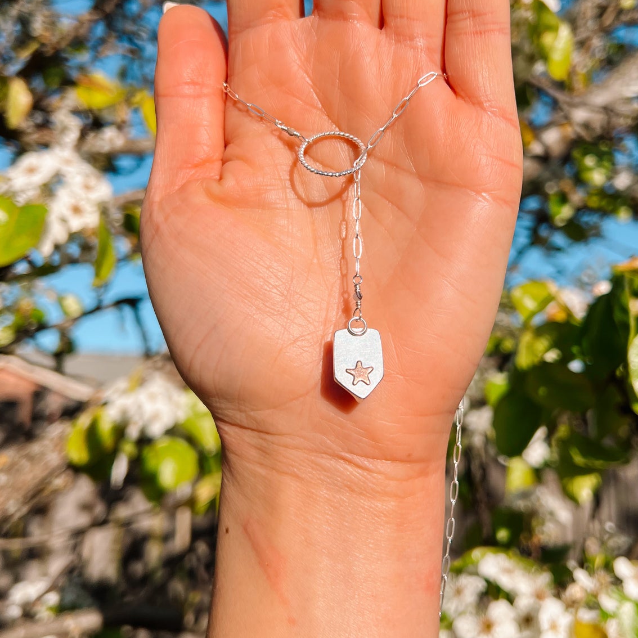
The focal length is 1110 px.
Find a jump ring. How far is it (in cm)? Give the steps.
Location: (335, 138)
Opposite edges: (296, 153), (365, 155)
Size in pixels = √((365 - 296)² + (155 - 153)²) = 69 px
Physical size ≈ 1.6 cm
Depth = focal length × physical size / size in pixels = 1110 × 1.6 / 69 = 25.7 cm
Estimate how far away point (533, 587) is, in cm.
28.9
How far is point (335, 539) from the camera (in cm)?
22.5
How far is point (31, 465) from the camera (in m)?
0.37
